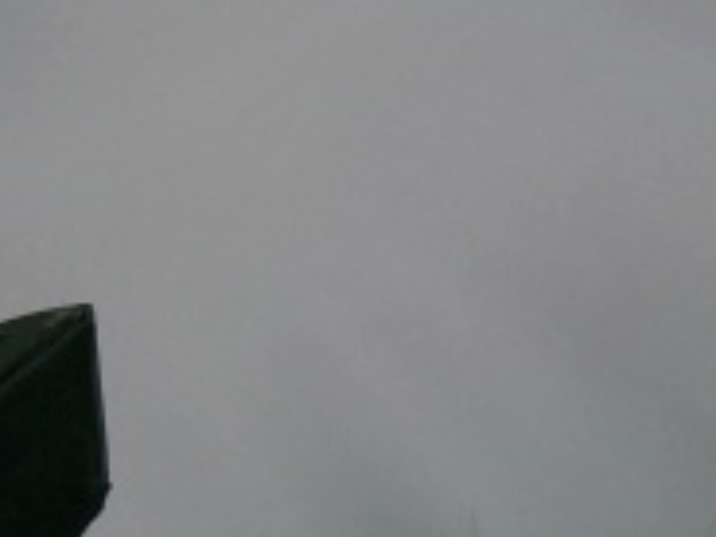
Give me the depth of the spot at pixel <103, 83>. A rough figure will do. about 0.30 metres
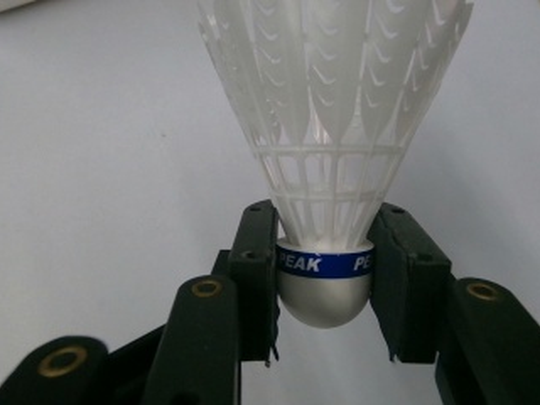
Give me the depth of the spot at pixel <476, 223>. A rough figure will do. about 0.18 metres
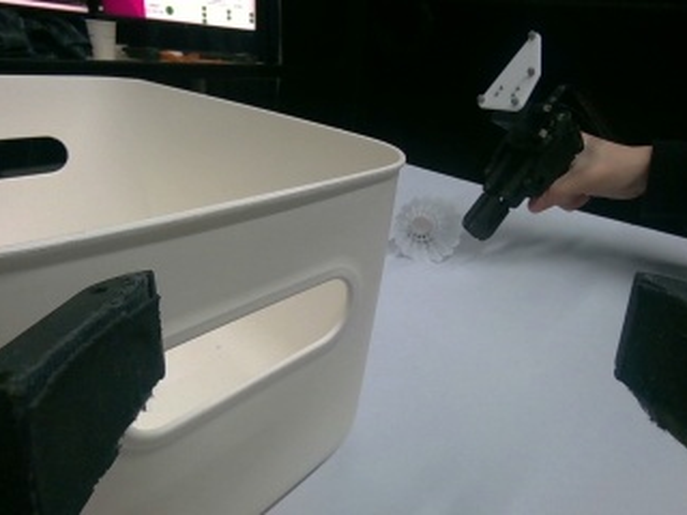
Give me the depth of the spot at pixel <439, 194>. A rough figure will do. about 0.64 metres
